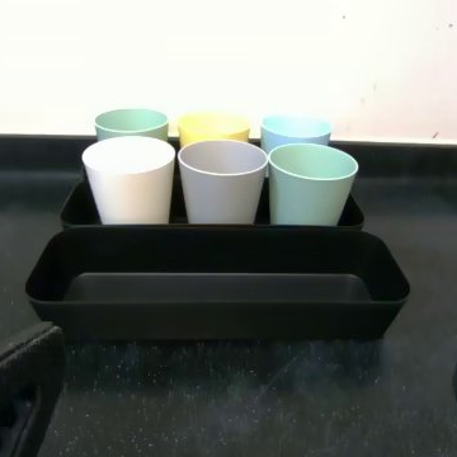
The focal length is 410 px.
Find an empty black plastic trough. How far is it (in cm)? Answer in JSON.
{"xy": [216, 316], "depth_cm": 26.9}
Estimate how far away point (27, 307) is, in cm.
31.2
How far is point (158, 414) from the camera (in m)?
0.240
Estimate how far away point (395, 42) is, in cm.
44.2
